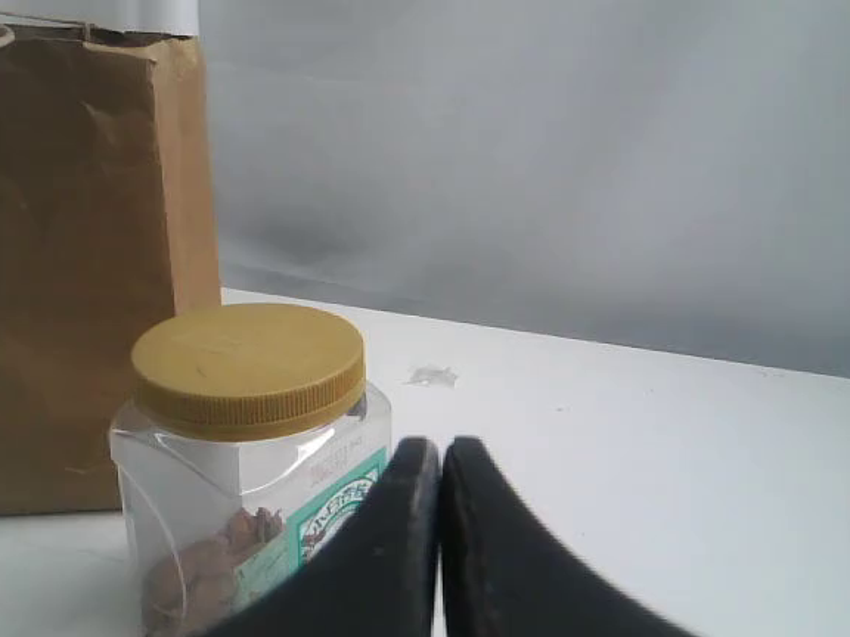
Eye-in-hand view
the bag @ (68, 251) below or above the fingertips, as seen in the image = Above.
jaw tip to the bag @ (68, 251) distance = 0.331 meters.
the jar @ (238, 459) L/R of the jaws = Left.
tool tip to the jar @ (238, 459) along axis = 0.139 meters.
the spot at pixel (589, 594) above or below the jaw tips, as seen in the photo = Below.
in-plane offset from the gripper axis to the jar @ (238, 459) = 0.072 meters left, 0.069 meters down.
